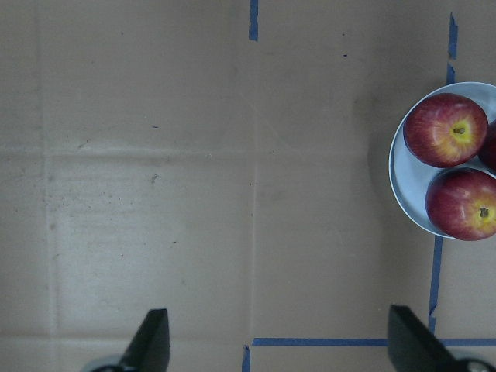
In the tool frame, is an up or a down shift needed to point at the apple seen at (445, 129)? Move the gripper up.
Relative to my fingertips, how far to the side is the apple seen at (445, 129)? Something like 18.3 centimeters right.
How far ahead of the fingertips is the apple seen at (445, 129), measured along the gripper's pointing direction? Still 21.2 centimeters.
